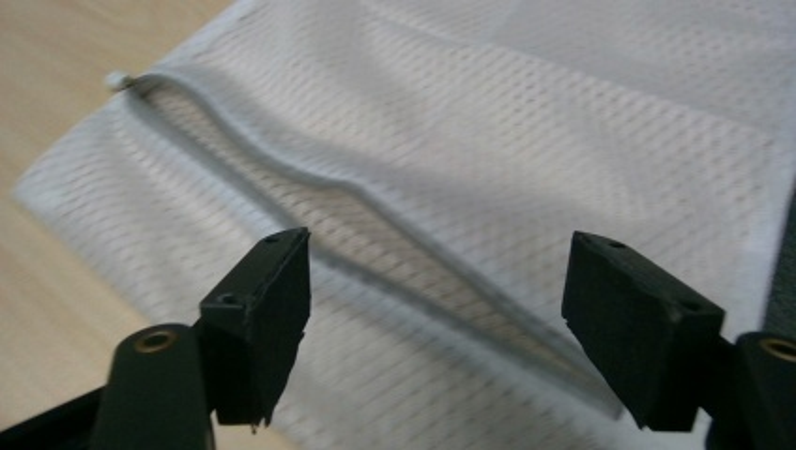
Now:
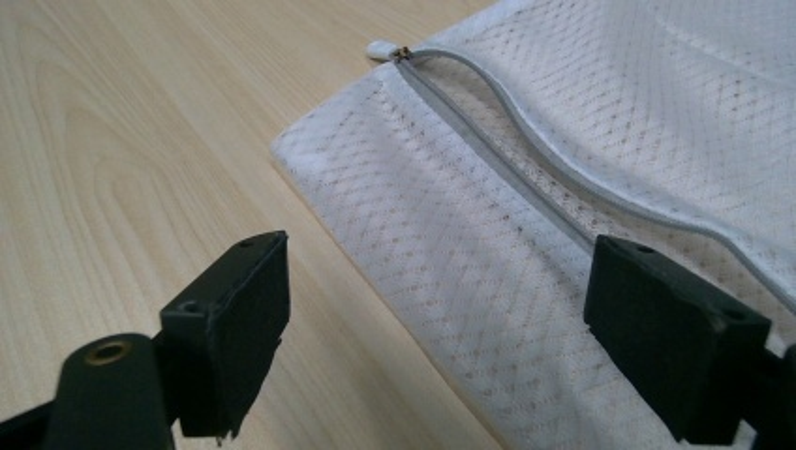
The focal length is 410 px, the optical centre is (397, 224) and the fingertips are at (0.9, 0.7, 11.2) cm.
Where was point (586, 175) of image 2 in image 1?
[278, 156]
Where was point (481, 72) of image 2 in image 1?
[188, 87]
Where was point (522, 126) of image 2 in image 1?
[224, 128]
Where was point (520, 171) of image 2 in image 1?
[230, 166]
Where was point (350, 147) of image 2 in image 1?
[80, 179]
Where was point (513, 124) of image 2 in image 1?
[220, 127]
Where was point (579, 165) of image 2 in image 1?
[276, 149]
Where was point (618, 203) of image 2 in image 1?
[292, 174]
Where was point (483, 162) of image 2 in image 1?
[198, 164]
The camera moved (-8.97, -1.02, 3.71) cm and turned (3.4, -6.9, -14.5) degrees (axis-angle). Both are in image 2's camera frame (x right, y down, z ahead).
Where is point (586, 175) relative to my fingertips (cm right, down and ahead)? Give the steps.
In image 1: (278, 156)
Lens distortion: small
With the camera's turn undone = (278, 156) rotated by (-3.4, 6.9, 14.5) degrees = (347, 161)
Shift in x = 347 − 586 = -239 px
Pixels from centre = 347 − 397 = -50 px
Depth = (focal length × move right − pixels from centre × move ahead) / shift = (410 × (-8.97) − (-50) × 3.71) / (-239) = (-3677.7 − (-185.5)) / (-239) = -3492.2 / (-239) = 14.6 cm
Right of the camera = (x − centre x) × depth / focal length = (586 − 397) × 14.6 / 410 = 6.7 cm
Down from the camera = (y − centre y) × depth / focal length = (175 − 224) × 14.6 / 410 = -1.7 cm
From the fingertips = (right, down, depth) − fingertips = (6.7, -1.7, 14.6) − (0.9, 0.7, 11.2) = (5.8, -2.4, 3.4) cm
Is that point where the fingertips would close? no
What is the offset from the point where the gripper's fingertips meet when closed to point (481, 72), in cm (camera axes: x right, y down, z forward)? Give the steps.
In image 1: (188, 87)
Lens distortion: small
With the camera's turn undone = (188, 87) rotated by (-3.4, 6.9, 14.5) degrees = (284, 80)
Shift in x = 284 − 481 = -197 px
Pixels from centre = 284 − 397 = -113 px
Depth = (focal length × move right − pixels from centre × move ahead) / shift = (410 × (-8.97) − (-113) × 3.71) / (-197) = (-3677.7 − (-419.23)) / (-197) = -3258.47 / (-197) = 16.5 cm
Right of the camera = (x − centre x) × depth / focal length = (481 − 397) × 16.5 / 410 = 3.4 cm
Down from the camera = (y − centre y) × depth / focal length = (72 − 224) × 16.5 / 410 = -6.1 cm
From the fingertips = (right, down, depth) − fingertips = (3.4, -6.1, 16.5) − (0.9, 0.7, 11.2) = (2.5, -6.8, 5.3) cm
Is that point where the fingertips would close? no
